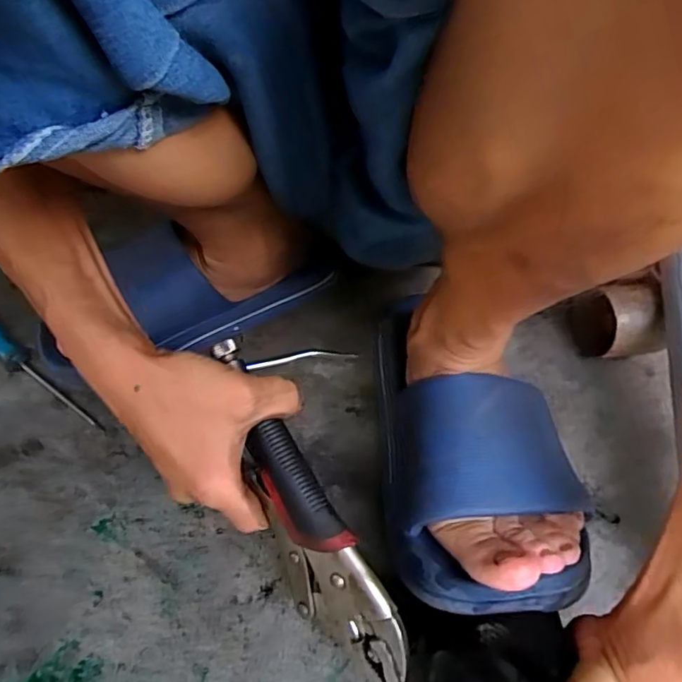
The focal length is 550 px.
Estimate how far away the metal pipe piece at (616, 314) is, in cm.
46.7
